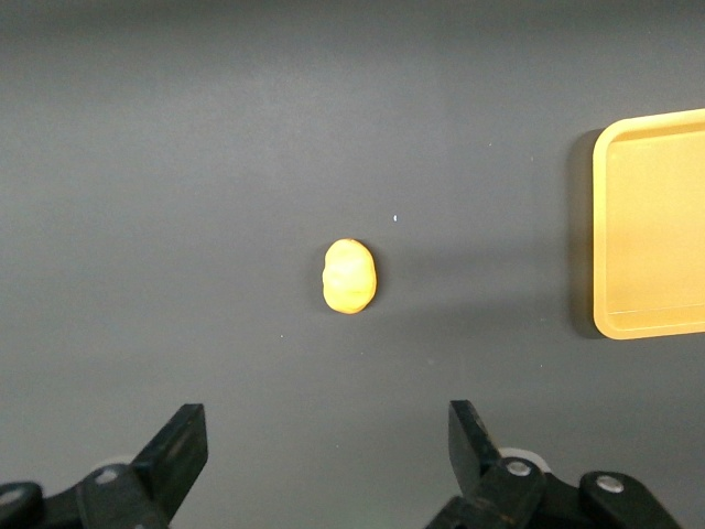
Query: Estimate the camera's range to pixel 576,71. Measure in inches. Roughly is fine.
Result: 19 inches.
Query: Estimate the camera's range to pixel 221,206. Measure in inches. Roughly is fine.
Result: 21 inches.
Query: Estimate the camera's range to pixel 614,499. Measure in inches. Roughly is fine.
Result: 4 inches.
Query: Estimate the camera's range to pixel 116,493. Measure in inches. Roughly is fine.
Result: 4 inches.
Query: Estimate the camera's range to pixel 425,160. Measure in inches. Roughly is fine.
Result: 20 inches.
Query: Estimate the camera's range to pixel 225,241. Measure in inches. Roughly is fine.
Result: 22 inches.
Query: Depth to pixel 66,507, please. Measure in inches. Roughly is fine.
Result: 4 inches.
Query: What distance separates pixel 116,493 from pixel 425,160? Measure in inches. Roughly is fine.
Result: 19 inches.
